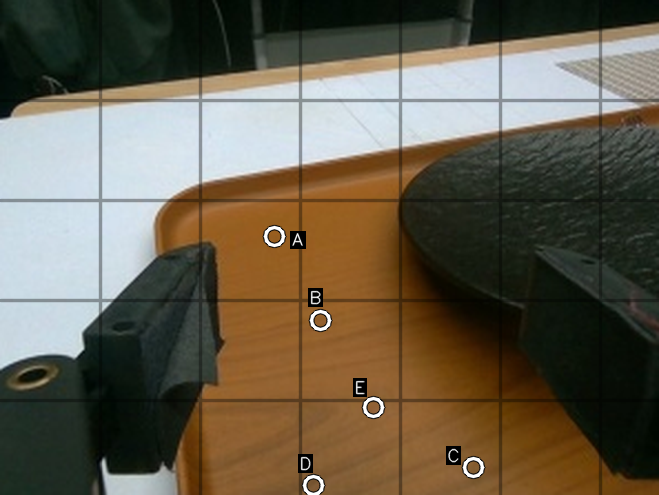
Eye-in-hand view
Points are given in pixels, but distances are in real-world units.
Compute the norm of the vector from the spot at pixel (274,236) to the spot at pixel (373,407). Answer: approximately 0.109m
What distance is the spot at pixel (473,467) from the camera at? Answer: approximately 0.152m
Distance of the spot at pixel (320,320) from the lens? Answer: approximately 0.203m
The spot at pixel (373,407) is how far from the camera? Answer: approximately 0.170m
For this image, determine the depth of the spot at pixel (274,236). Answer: approximately 0.248m
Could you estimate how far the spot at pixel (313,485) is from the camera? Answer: approximately 0.148m
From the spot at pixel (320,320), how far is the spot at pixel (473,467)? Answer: approximately 0.081m
